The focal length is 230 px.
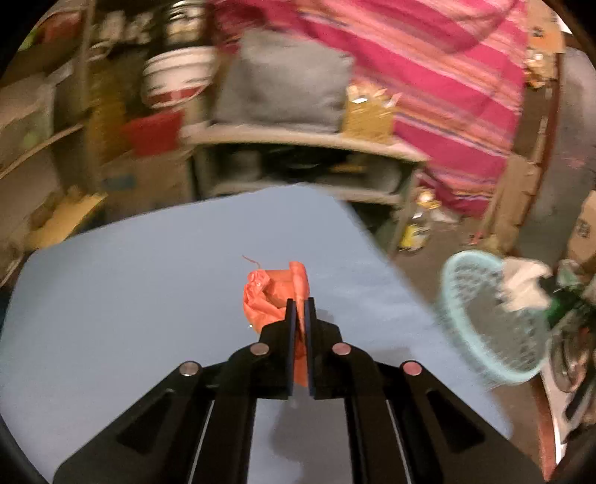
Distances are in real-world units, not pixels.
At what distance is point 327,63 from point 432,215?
0.886 metres

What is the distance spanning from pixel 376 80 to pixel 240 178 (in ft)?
2.395

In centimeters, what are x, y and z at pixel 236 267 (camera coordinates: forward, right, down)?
(29.1, -8.1, 3.0)

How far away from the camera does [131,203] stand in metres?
0.599

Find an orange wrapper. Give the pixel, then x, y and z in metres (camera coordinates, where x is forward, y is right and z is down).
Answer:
(272, 298), at (0.135, -0.016, 0.032)

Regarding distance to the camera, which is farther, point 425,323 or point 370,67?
point 370,67

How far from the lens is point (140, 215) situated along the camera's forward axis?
1.183 ft

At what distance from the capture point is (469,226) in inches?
53.06

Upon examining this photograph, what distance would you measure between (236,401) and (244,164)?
818 millimetres

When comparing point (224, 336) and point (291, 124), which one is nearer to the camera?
point (224, 336)

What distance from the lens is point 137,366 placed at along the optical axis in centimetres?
16.8

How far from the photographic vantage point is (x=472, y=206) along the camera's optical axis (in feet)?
4.041

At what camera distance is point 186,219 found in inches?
14.32

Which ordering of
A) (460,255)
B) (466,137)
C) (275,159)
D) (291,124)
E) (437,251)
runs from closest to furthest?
(460,255) → (291,124) → (275,159) → (466,137) → (437,251)

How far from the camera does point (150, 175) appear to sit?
556 millimetres

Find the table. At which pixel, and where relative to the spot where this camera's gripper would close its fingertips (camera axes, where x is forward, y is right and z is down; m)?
[149,298], offset (0.106, -0.185, 0.032)

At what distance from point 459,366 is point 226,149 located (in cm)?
86.0

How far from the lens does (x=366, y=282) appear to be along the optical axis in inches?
11.21

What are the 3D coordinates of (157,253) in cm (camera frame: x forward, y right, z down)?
(29.6, -21.1, 1.4)
